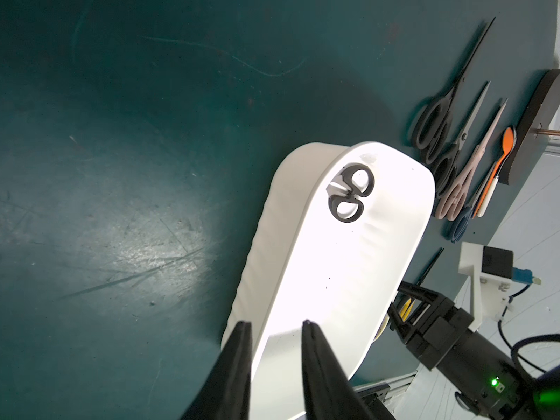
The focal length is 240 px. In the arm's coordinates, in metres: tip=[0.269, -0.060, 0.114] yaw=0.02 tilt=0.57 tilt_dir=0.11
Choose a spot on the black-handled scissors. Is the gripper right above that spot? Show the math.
Black-handled scissors: pixel (443, 168)
Spot straight below the gripper: (203, 225)
Gap right in the picture ≈ 0.342 m
Gap up in the picture ≈ -0.010 m (as if seen from straight overhead; perspective puts the point's pixel above the landing spot)
Picture right, in the arm's axes = (cos(yaw), sin(yaw)) = (cos(0.02), sin(0.02)) = (1.000, 0.020)
Picture up, in the arm's axes = (-sin(yaw), cos(yaw)) = (-0.020, 1.000)
Move = gap right × picture right + gap up × picture up = 0.342 × (1.000, 0.020) + (-0.010) × (-0.020, 1.000) = (0.342, -0.003) m
Goal = tip + move = (0.269, -0.060) + (0.342, -0.003) = (0.611, -0.063) m
Length of the move = √(0.342² + (-0.003)²) = 0.342 m
Lined up (within 0.02 m)? 0.342 ≥ 0.02, so no
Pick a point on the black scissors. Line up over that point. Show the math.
Black scissors: pixel (429, 134)
Spot straight below the gripper: (203, 225)
Gap right in the picture ≈ 0.273 m
Gap up in the picture ≈ 0.041 m
Picture right, in the arm's axes = (cos(yaw), sin(yaw)) = (cos(0.02), sin(0.02)) = (1.000, 0.020)
Picture up, in the arm's axes = (-sin(yaw), cos(yaw)) = (-0.020, 1.000)
Move = gap right × picture right + gap up × picture up = 0.273 × (1.000, 0.020) + 0.041 × (-0.020, 1.000) = (0.272, 0.046) m
Goal = tip + move = (0.269, -0.060) + (0.272, 0.046) = (0.541, -0.014) m
Length of the move = √(0.272² + 0.046²) = 0.276 m
Lined up already (within 0.02 m)? 0.276 ≥ 0.02, so no
